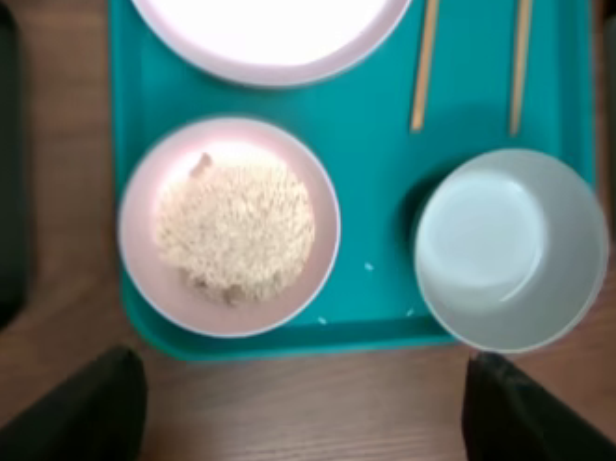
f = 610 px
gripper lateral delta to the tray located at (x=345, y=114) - 2.4 centimeters to the right
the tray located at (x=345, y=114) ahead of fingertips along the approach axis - 29.1 centimeters
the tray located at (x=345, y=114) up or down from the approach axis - down
